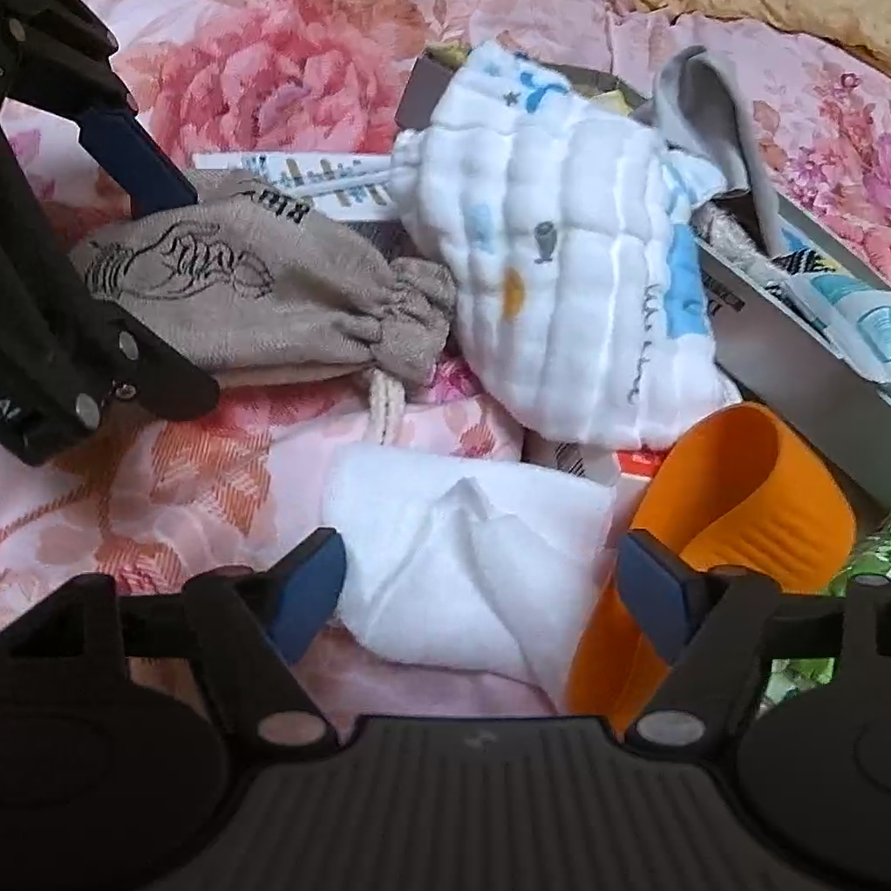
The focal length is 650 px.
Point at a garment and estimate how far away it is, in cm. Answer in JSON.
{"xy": [476, 564], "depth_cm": 16.4}
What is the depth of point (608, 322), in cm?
18.1
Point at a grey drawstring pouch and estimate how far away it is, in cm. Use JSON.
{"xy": [248, 281], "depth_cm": 17.8}
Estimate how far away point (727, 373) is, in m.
0.25
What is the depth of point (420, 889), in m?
0.04
